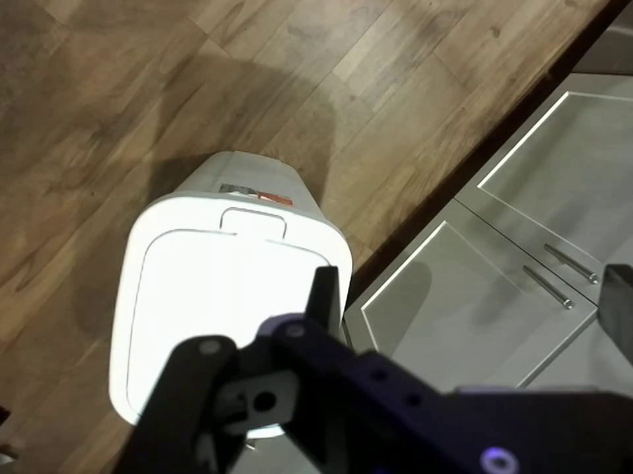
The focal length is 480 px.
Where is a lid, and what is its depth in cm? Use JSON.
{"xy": [215, 303], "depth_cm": 69.0}
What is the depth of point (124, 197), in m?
1.166
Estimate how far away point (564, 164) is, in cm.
95.5
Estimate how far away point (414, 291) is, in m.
1.071
